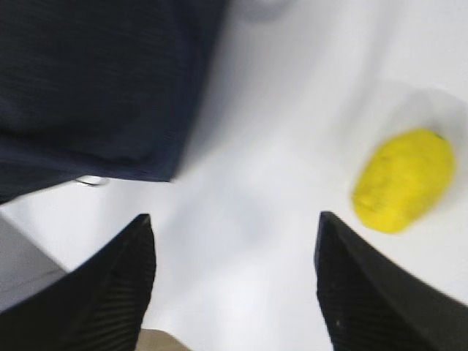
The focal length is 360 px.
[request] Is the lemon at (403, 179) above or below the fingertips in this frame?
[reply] above
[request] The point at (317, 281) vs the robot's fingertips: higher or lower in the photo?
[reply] lower
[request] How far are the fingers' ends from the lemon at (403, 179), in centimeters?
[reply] ~14 centimeters
